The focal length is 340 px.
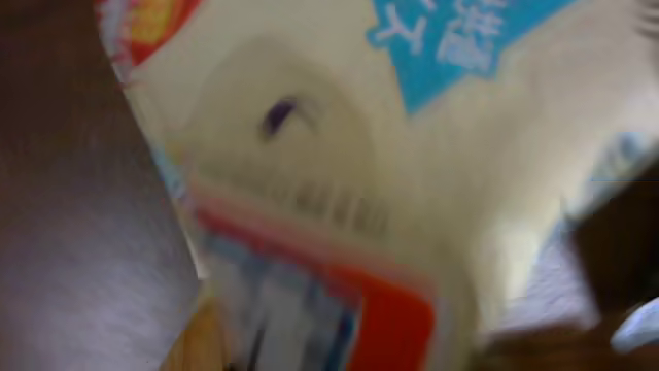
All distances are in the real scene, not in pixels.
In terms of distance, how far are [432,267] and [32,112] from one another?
6.15 inches

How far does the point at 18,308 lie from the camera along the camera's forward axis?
5.71 inches

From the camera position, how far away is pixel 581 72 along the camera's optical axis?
104 millimetres

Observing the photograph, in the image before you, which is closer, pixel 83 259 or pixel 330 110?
pixel 330 110

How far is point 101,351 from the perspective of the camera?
15.3 centimetres

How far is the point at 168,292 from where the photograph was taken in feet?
0.461

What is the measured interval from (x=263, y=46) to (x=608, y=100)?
11.1cm

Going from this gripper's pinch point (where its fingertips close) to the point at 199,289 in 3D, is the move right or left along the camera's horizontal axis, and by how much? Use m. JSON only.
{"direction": "left", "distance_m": 0.053}

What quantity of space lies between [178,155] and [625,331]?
199 mm

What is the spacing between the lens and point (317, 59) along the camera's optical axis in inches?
4.13

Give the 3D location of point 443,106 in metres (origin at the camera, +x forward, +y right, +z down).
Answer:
(0.109, 0.038, -0.026)

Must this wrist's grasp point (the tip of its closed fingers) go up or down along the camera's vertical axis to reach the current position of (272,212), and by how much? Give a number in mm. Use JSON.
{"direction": "up", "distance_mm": 25}

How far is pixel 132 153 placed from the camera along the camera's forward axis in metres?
0.119

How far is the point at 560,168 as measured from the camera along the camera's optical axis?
11.4 centimetres

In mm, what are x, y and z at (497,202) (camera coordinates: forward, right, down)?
(120, 62, 6)

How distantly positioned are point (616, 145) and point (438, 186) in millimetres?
60

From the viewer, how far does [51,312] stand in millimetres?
146

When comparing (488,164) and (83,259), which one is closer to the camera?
(488,164)

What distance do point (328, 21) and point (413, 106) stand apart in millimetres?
38

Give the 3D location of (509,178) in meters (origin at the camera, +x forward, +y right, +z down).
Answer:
(0.116, 0.064, -0.002)

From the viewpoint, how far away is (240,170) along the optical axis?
0.387ft

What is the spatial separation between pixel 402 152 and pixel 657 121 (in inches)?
3.29

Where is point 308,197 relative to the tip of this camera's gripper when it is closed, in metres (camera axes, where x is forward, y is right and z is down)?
(0.027, -0.006, -0.030)

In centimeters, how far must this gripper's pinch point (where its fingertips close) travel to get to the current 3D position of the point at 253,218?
4.4
